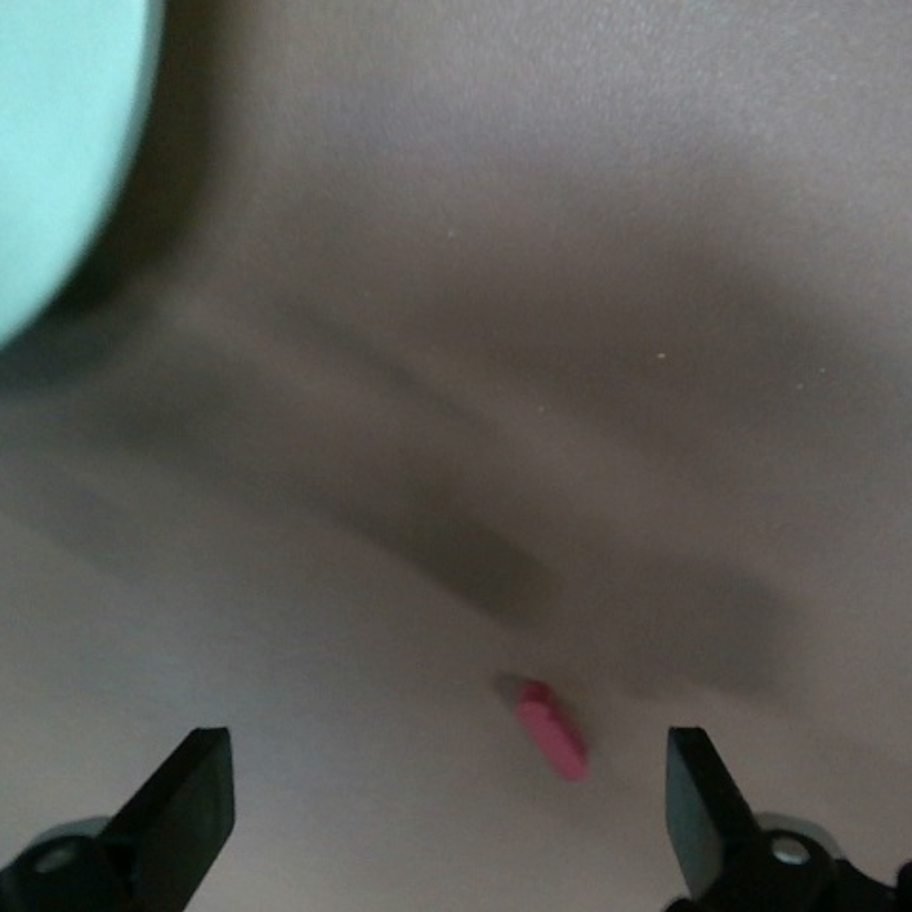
**Question:** If you want to line up with the green plate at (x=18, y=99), is it a left or a right move? Answer in JSON.
**Answer:** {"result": "left"}

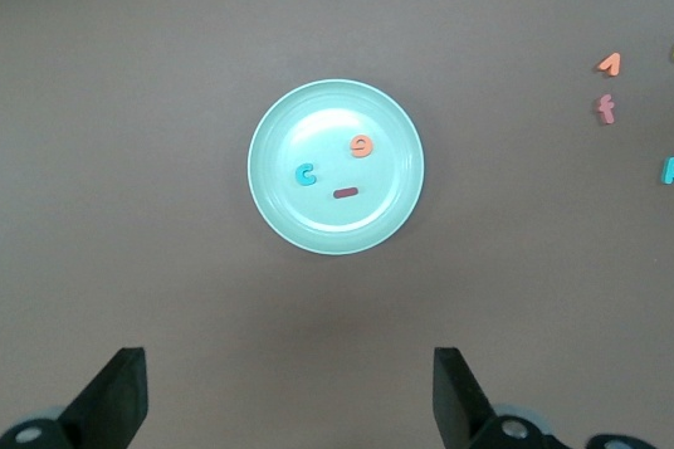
**Question:** If you want to line up with the green plate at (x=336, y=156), is it a left or a right move? Answer in JSON.
**Answer:** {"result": "right"}

